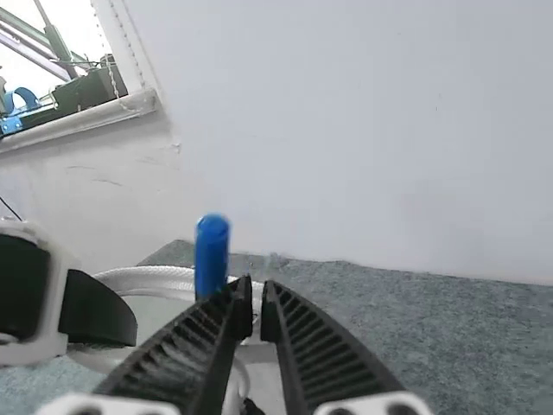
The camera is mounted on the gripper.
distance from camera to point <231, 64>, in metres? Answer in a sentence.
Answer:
The camera's distance to point <231, 64> comes out to 0.494 m.
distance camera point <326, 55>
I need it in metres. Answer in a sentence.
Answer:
Point <326, 55> sits 0.425 m from the camera.
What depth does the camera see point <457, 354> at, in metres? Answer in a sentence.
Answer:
The depth of point <457, 354> is 0.328 m.
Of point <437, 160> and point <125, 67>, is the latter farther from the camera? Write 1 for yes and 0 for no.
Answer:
1
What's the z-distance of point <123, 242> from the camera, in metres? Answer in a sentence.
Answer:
From where the picture was taken, point <123, 242> is about 0.909 m away.
